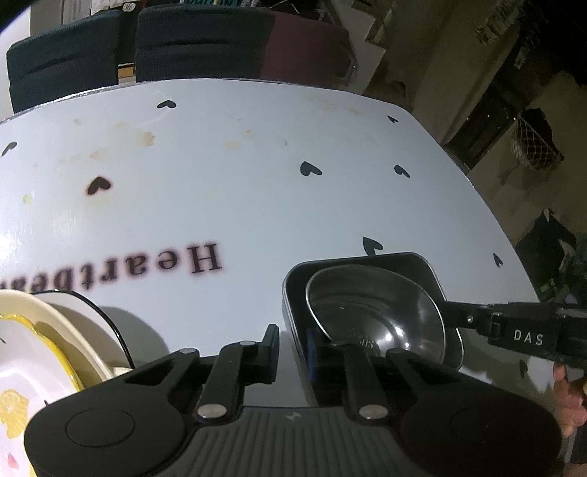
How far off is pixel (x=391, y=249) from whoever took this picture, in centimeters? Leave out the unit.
26.3
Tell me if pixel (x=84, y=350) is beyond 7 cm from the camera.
Yes
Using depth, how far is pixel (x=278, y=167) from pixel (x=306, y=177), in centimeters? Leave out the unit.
3.2
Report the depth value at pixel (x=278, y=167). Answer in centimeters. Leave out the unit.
27.5
